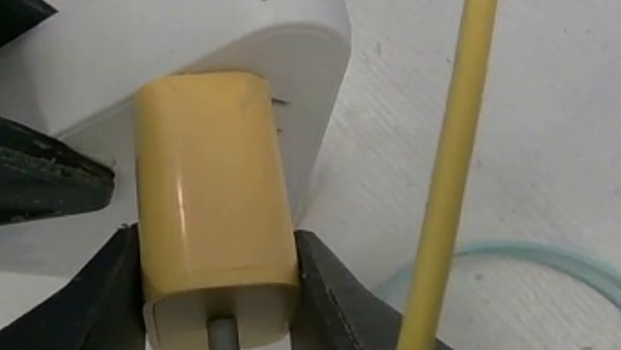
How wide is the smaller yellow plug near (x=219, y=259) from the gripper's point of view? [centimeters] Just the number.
2.6
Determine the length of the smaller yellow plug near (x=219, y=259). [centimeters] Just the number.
4.4
